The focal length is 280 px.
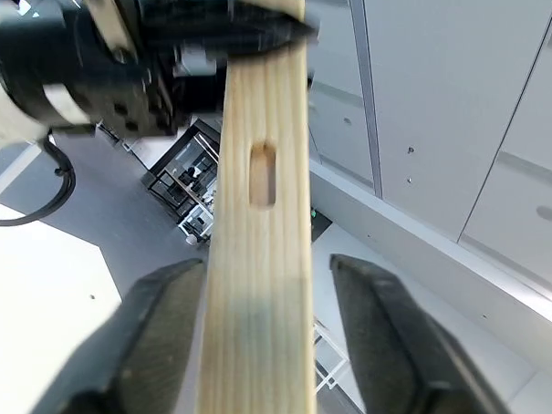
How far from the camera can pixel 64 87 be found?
5.99 inches

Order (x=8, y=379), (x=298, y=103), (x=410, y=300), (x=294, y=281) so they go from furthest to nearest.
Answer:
(x=8, y=379) > (x=298, y=103) > (x=294, y=281) > (x=410, y=300)

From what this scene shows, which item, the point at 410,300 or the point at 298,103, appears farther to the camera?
the point at 298,103

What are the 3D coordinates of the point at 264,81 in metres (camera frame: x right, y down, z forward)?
(-0.006, -0.060, 0.139)

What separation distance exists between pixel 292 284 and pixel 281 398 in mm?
35

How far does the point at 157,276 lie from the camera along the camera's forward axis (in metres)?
0.077

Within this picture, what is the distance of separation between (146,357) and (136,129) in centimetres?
14.1

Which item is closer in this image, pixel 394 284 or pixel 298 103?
pixel 394 284

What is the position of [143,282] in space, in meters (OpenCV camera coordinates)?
(-0.036, 0.021, 0.074)

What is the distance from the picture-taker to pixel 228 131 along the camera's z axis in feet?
0.434

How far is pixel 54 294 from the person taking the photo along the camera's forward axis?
0.480m

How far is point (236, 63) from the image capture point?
0.470 ft

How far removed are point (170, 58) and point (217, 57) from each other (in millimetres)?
25

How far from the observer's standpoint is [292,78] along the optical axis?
0.138 meters

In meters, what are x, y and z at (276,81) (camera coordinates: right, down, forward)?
(0.000, -0.059, 0.138)

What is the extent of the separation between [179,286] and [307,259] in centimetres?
4.4

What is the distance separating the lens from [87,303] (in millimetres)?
520

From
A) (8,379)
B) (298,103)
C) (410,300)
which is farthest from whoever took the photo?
(8,379)

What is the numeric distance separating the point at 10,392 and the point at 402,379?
18.34 inches

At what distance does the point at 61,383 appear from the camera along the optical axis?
0.046 metres

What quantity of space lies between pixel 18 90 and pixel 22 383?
14.87 inches

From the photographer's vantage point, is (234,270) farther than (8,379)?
No

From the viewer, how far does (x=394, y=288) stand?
0.072m
